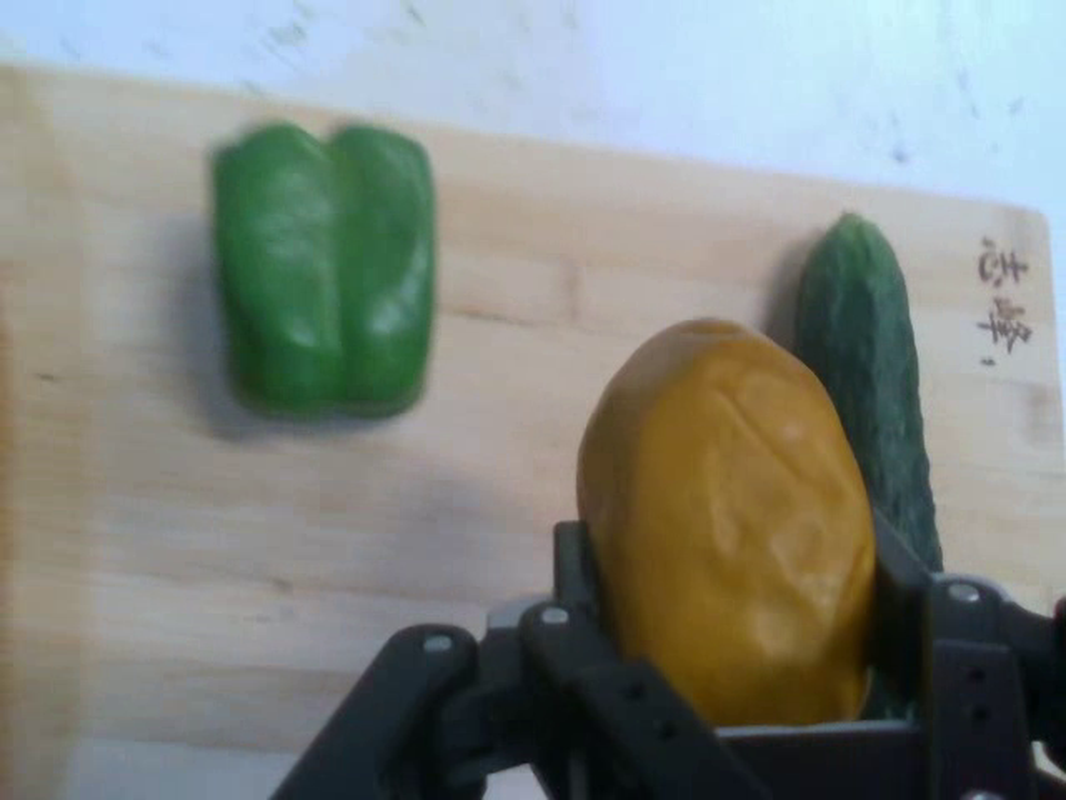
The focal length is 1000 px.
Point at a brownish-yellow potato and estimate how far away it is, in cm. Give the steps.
Location: (728, 517)
Edges: (587, 525), (872, 518)
Size in pixels = √((872 - 587)² + (525 - 518)²) = 285 px
Actual size ≈ 4.5 cm
Depth = focal length · actual size / size in pixels = 1000 · 4.5 / 285 = 15.8 cm
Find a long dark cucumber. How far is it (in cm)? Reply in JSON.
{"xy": [866, 382], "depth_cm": 31.7}
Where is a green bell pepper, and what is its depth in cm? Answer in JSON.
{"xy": [330, 269], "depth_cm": 28.3}
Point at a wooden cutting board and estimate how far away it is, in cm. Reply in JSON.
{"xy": [150, 552], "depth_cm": 31.0}
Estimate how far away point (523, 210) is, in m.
0.355
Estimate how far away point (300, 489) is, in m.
0.322
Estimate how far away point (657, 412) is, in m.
0.161
